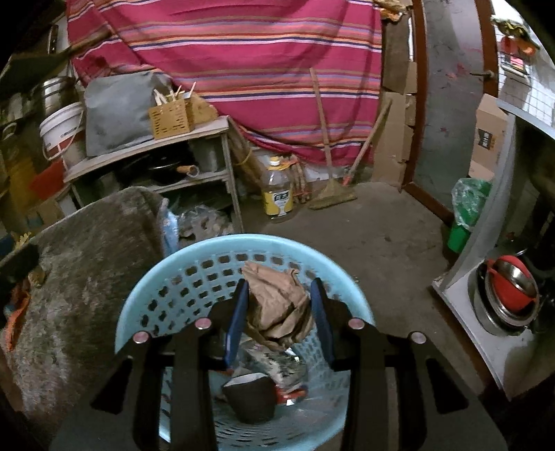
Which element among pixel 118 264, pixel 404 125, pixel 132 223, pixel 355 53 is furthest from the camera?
pixel 404 125

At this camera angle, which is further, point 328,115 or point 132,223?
point 328,115

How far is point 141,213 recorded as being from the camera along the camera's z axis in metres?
0.369

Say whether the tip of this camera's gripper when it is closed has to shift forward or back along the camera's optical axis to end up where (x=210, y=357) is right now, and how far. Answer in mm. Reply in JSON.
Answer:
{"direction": "back", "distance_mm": 67}

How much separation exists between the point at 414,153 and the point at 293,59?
0.951 m

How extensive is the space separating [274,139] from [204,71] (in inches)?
21.80

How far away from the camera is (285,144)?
1170mm

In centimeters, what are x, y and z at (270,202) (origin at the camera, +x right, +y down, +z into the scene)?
(-3.7, -13.0, 105.9)

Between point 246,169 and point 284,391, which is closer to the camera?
point 284,391

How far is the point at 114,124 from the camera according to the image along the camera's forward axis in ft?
1.965

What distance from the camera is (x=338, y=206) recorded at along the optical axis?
1217 mm

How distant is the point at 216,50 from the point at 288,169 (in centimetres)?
73.2

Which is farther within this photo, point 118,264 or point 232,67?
point 232,67

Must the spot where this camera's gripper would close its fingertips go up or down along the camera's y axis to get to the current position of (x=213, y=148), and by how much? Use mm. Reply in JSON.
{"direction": "up", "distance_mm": 339}

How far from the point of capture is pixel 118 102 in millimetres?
548

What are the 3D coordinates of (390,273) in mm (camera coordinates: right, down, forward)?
(484, 197, 819)

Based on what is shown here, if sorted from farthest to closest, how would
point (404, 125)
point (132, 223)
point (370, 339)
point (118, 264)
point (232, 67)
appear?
point (404, 125) > point (232, 67) > point (132, 223) > point (118, 264) > point (370, 339)

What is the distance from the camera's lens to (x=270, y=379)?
0.261 meters

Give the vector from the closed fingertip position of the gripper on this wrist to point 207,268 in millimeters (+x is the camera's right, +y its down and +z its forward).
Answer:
(-93, 16, 137)

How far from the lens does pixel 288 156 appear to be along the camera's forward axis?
1.193 meters

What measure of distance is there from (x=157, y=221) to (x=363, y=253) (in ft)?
2.760

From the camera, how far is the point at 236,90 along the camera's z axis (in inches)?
35.62

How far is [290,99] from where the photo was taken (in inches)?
39.84

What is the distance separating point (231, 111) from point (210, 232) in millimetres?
628

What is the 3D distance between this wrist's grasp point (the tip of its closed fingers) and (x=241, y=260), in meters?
0.154

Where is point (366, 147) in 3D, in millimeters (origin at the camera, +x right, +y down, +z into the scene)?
(588, -534, 1260)

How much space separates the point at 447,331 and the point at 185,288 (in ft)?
2.913
